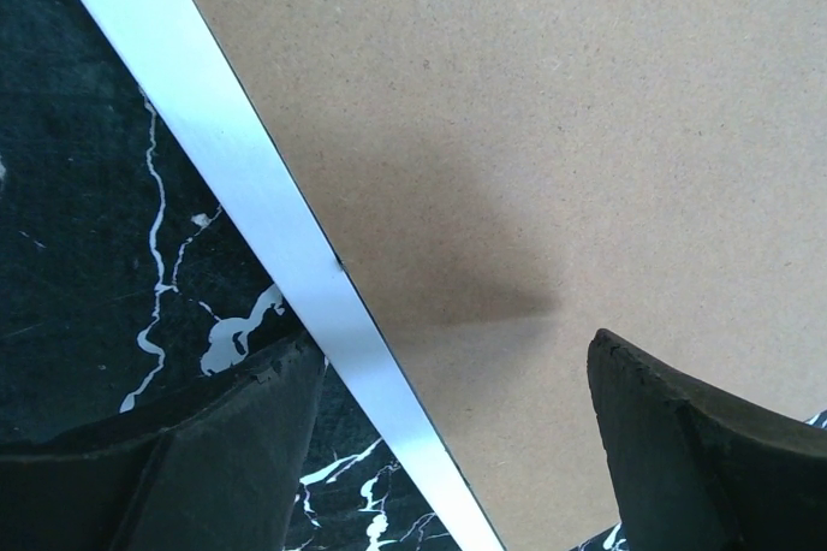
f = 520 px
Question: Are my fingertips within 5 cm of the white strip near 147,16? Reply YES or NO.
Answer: NO

